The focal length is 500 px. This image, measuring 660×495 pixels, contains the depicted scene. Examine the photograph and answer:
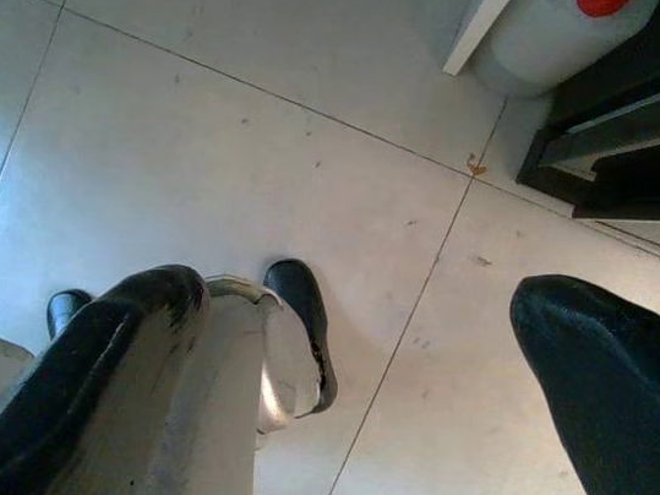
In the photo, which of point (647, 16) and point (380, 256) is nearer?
point (647, 16)

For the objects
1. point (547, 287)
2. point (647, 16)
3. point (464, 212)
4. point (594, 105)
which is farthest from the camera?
point (464, 212)

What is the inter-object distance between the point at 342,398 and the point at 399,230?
0.227 meters

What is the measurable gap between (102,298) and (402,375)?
0.591 metres

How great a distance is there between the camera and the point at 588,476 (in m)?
0.081

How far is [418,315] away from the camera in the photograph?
0.626 metres

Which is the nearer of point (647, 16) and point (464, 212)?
point (647, 16)

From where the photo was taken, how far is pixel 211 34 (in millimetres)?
604

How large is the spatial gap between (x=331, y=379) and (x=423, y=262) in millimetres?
183

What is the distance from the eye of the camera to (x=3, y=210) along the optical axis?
0.643 m

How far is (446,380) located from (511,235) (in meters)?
0.197

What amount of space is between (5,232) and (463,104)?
60.8cm

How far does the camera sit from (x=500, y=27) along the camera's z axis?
0.480 meters

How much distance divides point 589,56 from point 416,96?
0.664ft

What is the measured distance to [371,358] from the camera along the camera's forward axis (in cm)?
63.6

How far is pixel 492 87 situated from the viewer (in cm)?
58.9

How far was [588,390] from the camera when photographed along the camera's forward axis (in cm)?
7.9

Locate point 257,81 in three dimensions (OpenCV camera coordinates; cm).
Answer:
(-8.9, -20.5, 60.8)

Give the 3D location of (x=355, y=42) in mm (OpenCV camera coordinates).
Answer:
(31, -249, 598)

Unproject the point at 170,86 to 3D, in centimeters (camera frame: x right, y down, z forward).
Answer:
(-19.9, -20.2, 61.4)

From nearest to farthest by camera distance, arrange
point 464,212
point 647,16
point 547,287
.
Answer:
1. point 547,287
2. point 647,16
3. point 464,212

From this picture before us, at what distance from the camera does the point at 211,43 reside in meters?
0.605

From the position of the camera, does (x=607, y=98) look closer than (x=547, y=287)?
No
